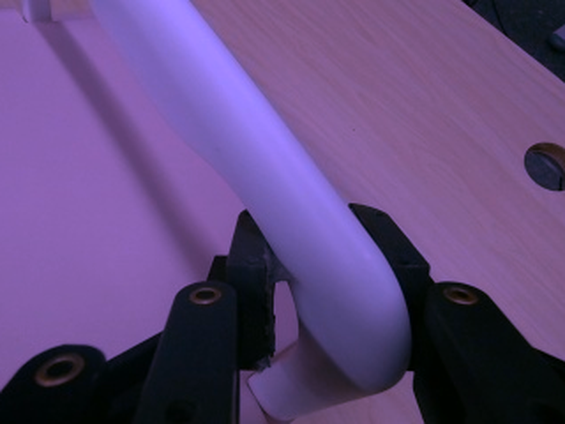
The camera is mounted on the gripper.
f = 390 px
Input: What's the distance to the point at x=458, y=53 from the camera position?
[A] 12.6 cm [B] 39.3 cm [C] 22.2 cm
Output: B
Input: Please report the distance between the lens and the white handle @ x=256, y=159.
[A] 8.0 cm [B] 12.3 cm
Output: A
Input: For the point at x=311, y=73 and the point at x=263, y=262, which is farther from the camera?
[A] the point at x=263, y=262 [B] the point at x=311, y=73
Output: B
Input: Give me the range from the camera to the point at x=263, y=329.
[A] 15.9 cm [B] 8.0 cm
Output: B
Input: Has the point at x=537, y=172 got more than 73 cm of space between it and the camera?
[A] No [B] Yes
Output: A
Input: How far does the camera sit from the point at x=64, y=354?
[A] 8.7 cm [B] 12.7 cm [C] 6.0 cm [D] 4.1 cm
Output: C
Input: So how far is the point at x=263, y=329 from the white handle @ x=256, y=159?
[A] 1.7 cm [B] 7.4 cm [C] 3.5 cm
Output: C
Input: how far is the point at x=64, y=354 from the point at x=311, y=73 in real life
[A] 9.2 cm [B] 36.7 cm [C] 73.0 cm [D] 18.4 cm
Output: B
